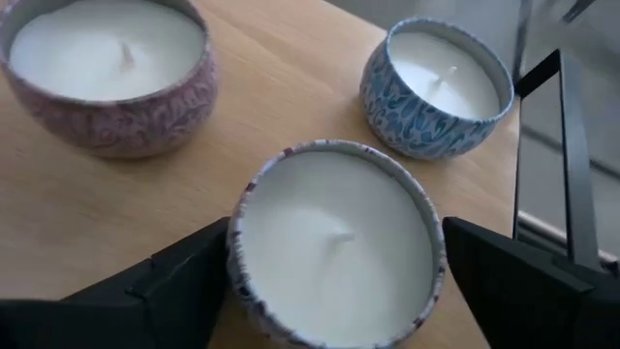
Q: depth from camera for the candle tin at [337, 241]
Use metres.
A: About 0.085 m.
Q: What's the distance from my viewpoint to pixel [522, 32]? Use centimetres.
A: About 217.3 cm.
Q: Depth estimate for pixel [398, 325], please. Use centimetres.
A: About 7.5 cm.
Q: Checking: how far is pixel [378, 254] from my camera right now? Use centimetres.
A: About 8.6 cm.
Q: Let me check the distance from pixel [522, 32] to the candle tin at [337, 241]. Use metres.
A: About 2.729 m.
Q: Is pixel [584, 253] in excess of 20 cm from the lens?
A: No.
